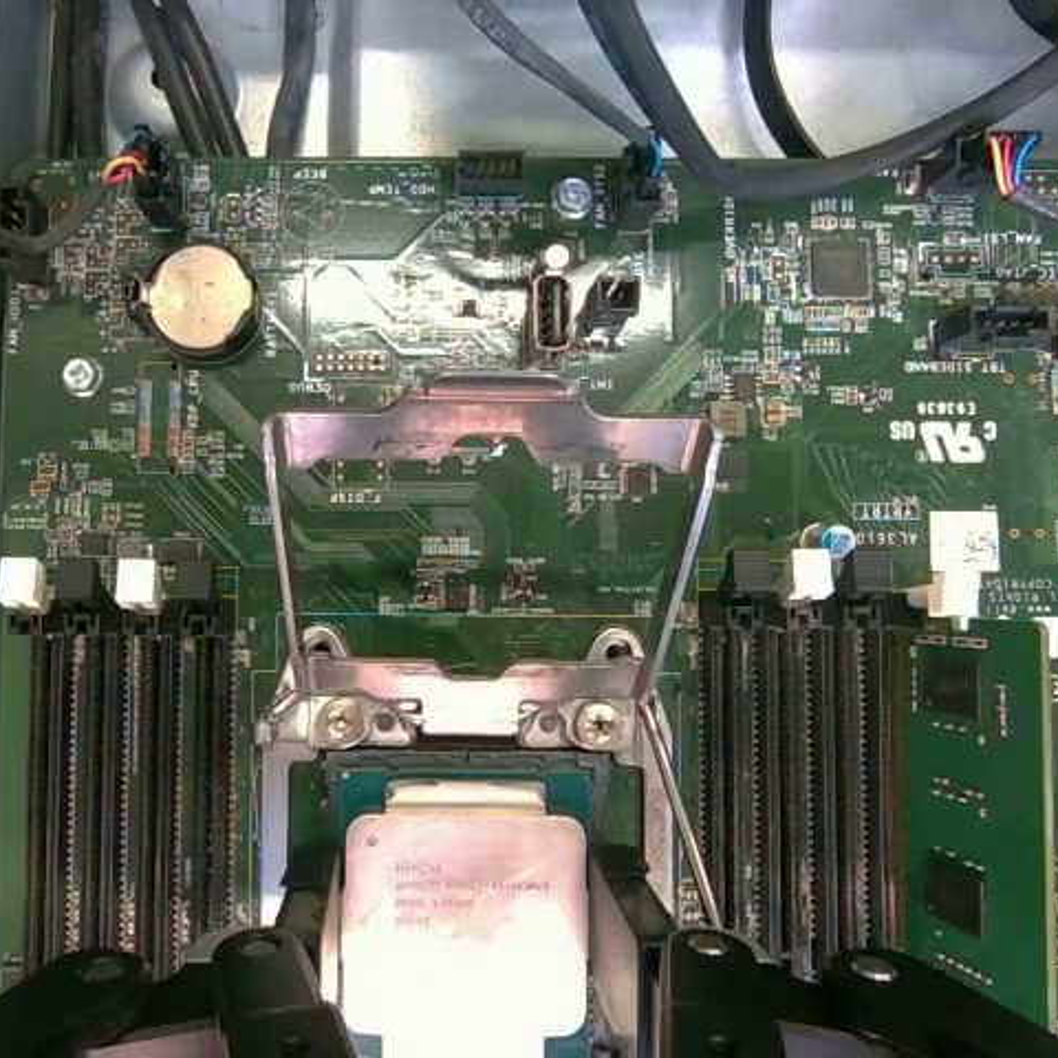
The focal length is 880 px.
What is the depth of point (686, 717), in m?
0.161
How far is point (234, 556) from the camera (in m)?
0.165
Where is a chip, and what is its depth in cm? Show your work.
Position in the image: (840, 263)
Edge pixels: (810, 270), (869, 270)
Apparent span = 869 - 810 = 59 px
Real span ≈ 1.1 cm
Distance = focal length * real span / apparent span = 880 * 1.1 / 59 = 16.4 cm
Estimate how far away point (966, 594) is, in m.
0.143
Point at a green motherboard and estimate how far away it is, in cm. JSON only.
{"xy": [904, 428], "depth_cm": 16.5}
